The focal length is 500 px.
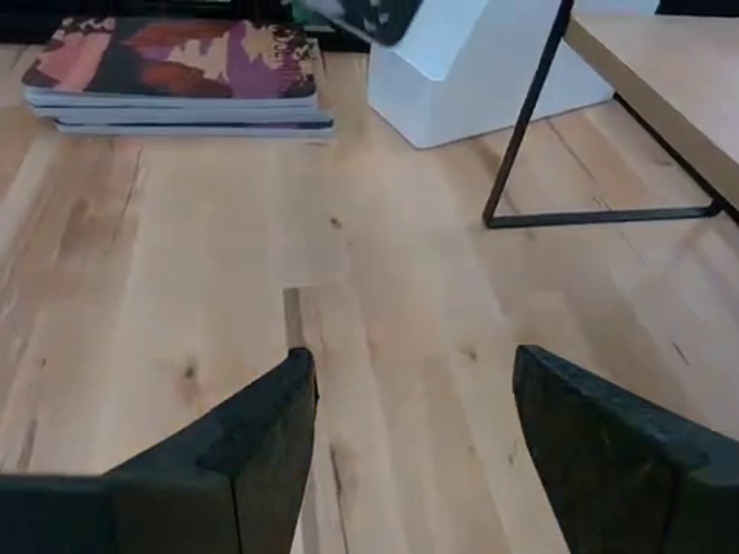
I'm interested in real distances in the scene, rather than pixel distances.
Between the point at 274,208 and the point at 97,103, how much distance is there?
0.162 meters

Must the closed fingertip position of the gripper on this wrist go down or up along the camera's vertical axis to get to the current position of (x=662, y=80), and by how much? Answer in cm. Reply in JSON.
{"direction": "up", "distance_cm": 10.5}

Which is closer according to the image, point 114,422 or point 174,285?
point 114,422

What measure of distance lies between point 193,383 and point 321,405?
6.6 centimetres

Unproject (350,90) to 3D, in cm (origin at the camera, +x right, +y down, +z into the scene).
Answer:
(-1.8, -17.8, 47.5)

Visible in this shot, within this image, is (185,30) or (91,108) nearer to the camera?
(91,108)

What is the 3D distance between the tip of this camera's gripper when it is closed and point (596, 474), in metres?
0.043

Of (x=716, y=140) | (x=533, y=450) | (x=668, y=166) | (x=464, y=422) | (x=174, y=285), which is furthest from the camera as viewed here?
(x=668, y=166)

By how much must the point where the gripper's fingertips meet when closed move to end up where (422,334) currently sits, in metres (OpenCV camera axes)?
(0.020, 0.015, 0.180)

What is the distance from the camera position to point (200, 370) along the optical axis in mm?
259

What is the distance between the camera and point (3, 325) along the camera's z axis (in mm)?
265

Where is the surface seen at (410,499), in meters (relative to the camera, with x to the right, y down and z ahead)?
(0.019, 0.101, 0.225)

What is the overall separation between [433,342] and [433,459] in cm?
6.9

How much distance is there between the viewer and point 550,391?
0.088 metres

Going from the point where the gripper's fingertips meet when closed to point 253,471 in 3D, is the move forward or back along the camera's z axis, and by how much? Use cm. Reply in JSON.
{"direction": "back", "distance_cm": 4.7}

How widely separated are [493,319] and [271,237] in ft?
0.497

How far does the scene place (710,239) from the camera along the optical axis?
1.236 ft

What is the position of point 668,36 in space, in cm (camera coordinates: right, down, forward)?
(15.2, -12.2, 25.0)

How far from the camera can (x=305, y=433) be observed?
0.290ft

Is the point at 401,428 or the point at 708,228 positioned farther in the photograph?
the point at 708,228

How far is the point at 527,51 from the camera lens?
0.396 m

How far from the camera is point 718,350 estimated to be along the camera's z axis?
30.2 centimetres

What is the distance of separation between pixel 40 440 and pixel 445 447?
0.189m

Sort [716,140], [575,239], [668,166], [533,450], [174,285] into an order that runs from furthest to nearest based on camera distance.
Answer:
[668,166]
[575,239]
[174,285]
[716,140]
[533,450]

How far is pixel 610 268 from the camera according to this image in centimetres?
34.3

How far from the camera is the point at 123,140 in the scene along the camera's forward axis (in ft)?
1.265
